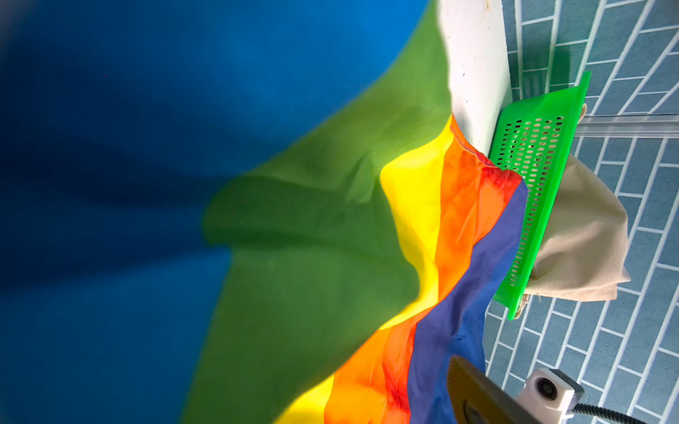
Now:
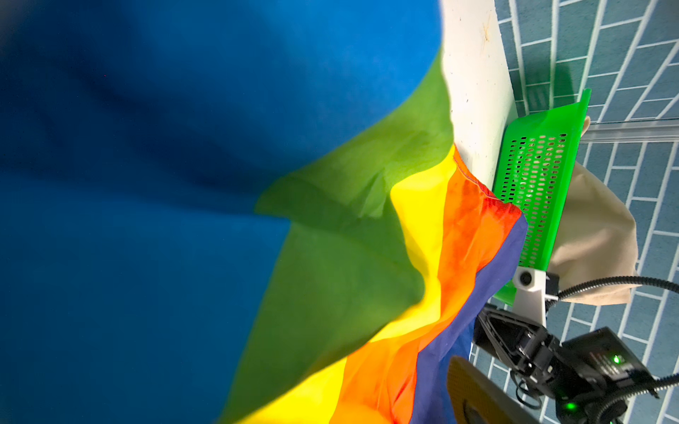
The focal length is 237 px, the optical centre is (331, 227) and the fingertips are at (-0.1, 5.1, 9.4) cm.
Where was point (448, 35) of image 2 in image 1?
out of view
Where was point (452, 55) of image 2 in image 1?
[450, 15]
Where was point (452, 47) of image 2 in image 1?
[451, 7]
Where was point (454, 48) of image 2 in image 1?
[453, 8]
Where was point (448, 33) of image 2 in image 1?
out of view
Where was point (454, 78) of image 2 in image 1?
[452, 44]
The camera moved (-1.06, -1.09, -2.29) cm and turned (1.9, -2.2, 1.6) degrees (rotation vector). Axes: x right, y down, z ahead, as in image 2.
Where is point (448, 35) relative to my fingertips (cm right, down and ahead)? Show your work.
Same point in image 1: out of view, so can't triangulate
Estimated depth ≈ 20.4 cm
Right of the camera ≈ 10.1 cm
Down from the camera ≈ -15.5 cm
From the fingertips = (right, down, depth) - fingertips = (10.1, -15.5, 20.4) - (-0.1, 5.1, 9.4) = (10.2, -20.6, 11.0) cm
Is that point where the fingertips would close? no
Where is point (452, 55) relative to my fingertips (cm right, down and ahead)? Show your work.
Same point in image 1: (450, 15)
Lens distortion: small
Corrected for the turn = (450, 15) rotated by (-1.9, 2.2, -1.6) degrees = (452, 22)
Shift in y = 22 - 55 = -33 px
Pixels from centre = 22 - 227 = -205 px
Depth = (focal length · move down - pixels from centre · move ahead) / shift = (237 · (-1.09) - (-205) · (-2.29)) / (-33) = (-258.33 - 469.45) / (-33) = -727.78 / (-33) = 22.1 cm
Right of the camera ≈ 11.3 cm
Down from the camera ≈ -15.1 cm
From the fingertips = (right, down, depth) - fingertips = (11.3, -15.1, 22.1) - (-0.1, 5.1, 9.4) = (11.4, -20.2, 12.7) cm
Is that point where the fingertips would close? no
